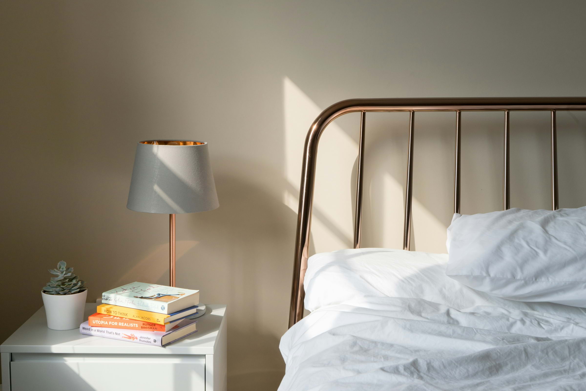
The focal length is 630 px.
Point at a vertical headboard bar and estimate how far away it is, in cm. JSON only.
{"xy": [409, 185], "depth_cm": 175.0}
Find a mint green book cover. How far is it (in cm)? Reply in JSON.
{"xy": [151, 297], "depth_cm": 149.6}
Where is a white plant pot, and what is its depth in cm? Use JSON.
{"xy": [64, 309], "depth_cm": 151.4}
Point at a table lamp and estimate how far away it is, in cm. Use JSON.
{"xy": [172, 183], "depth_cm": 151.9}
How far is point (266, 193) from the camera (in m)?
1.82
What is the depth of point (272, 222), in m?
1.83
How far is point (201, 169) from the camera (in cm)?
155.8
